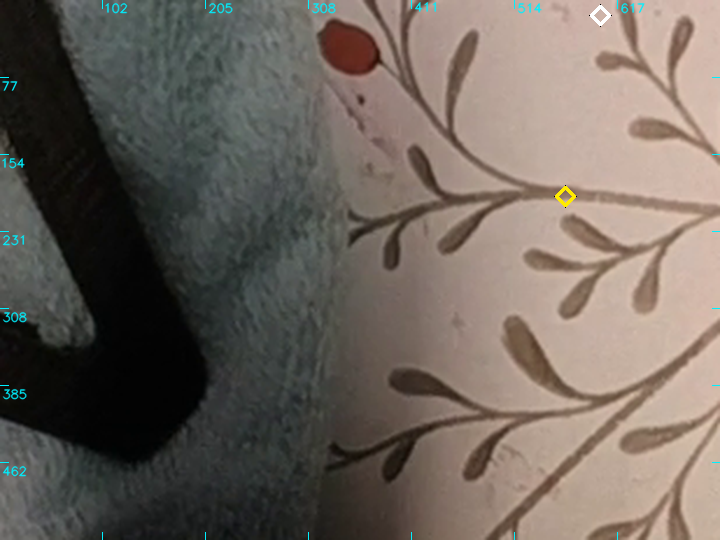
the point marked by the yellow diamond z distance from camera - 10 centimeters
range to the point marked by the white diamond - 10 centimeters
